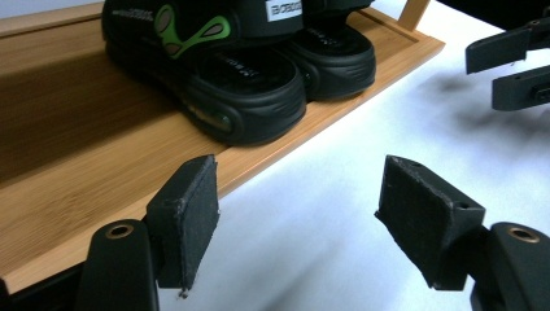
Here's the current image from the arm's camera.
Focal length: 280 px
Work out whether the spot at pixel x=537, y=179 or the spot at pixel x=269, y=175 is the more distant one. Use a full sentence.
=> In terms of distance to the camera, between the spot at pixel x=537, y=179 and the spot at pixel x=269, y=175 the larger belongs to the spot at pixel x=537, y=179.
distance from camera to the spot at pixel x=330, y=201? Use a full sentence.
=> The spot at pixel x=330, y=201 is at a depth of 16.6 cm.
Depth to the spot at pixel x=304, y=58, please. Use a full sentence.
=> Measured from the camera, the spot at pixel x=304, y=58 is 19.0 cm away.
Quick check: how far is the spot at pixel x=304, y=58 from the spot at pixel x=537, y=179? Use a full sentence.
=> From the spot at pixel x=304, y=58 to the spot at pixel x=537, y=179 it is 18.7 cm.
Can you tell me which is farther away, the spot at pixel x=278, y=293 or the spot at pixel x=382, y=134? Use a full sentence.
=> Depth comparison of the spot at pixel x=278, y=293 and the spot at pixel x=382, y=134: the farther is the spot at pixel x=382, y=134.
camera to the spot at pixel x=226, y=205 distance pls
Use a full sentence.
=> The photo places the spot at pixel x=226, y=205 at a depth of 15.4 cm.
